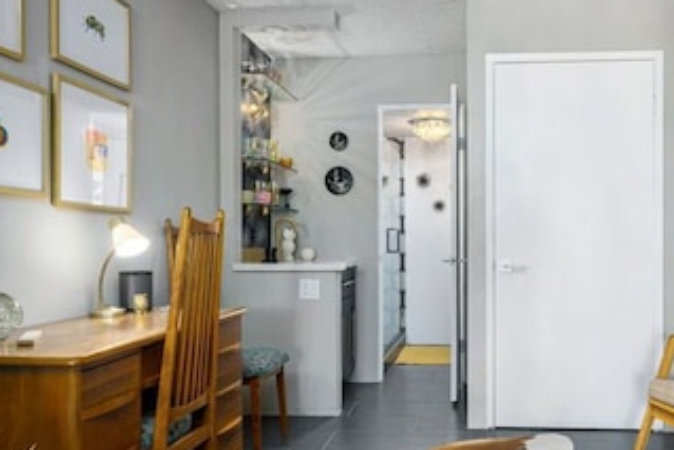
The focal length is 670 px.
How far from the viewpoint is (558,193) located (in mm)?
3670

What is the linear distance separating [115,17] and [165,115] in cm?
64

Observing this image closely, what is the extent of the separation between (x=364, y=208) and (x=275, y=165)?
755 mm

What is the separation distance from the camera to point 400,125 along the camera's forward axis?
238 inches

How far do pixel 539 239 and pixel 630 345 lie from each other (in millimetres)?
772

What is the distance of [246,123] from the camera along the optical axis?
4.52 metres

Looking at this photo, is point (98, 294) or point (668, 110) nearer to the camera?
point (98, 294)

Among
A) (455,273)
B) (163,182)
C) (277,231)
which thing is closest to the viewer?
(163,182)

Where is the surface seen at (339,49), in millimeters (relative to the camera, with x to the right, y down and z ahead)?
(27, -1312, 4948)

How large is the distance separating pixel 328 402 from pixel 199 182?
154 centimetres

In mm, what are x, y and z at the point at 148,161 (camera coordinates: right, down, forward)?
(-912, -316, 3364)

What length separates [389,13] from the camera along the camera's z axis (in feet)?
13.6

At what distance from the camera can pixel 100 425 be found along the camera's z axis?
6.50ft

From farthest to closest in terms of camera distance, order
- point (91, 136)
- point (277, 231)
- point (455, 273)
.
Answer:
point (277, 231) > point (455, 273) > point (91, 136)

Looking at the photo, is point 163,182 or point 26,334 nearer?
point 26,334

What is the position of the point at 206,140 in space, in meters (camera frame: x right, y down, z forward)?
(-0.76, -0.51, 4.03)

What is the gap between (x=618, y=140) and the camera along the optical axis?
3611mm

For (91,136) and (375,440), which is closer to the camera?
(91,136)

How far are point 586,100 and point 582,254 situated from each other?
0.87 meters

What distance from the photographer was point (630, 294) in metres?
3.62

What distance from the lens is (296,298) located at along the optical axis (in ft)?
13.8

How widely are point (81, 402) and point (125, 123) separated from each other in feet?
5.09

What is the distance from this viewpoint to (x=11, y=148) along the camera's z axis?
7.75 ft
